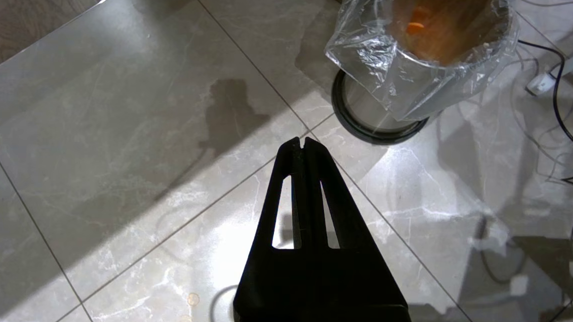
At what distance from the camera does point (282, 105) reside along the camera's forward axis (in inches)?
30.14

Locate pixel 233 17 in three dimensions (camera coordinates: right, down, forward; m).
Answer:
(-0.136, -0.369, 0.832)

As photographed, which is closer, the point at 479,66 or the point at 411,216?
the point at 479,66

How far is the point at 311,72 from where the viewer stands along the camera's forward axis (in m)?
0.790

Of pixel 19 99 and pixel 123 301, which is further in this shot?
pixel 19 99

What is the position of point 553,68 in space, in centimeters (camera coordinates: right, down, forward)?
(62.0, -21.7, 77.5)

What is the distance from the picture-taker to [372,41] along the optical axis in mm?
457

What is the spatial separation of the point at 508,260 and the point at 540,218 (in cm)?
12.0

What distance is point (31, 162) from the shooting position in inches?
28.18

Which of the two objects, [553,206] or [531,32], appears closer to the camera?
[553,206]

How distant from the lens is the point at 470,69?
0.459 meters

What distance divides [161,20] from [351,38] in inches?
22.99

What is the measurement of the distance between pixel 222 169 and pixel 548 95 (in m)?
0.782

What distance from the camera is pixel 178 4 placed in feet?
2.759

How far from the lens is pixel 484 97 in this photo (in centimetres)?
77.5

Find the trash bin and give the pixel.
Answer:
[434,37]

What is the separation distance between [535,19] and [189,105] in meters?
0.890

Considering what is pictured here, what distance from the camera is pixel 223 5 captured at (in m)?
0.842
